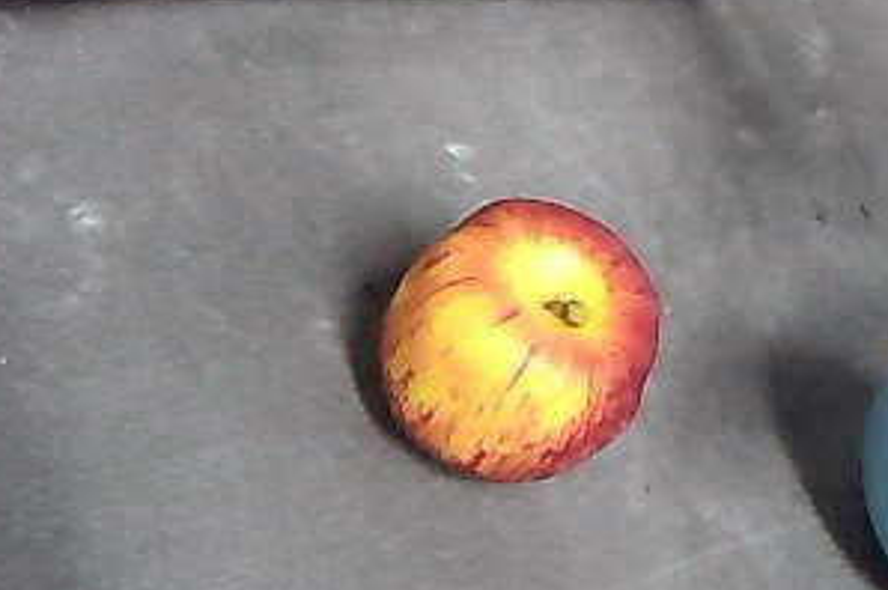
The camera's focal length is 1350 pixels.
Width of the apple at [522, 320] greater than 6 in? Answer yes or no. no
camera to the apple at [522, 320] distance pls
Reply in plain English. 13.7 in, roughly.
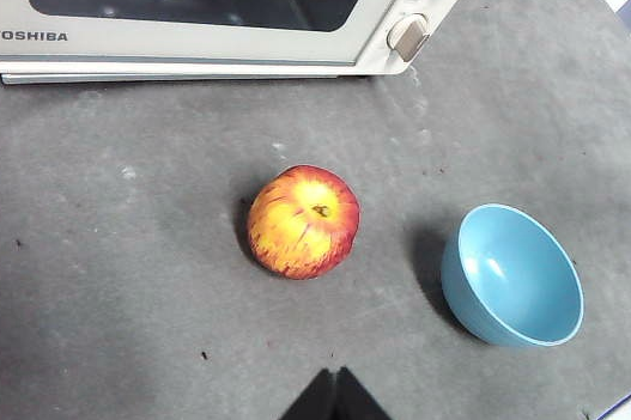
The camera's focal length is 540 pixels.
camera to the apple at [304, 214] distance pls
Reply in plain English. 13.7 in, roughly.
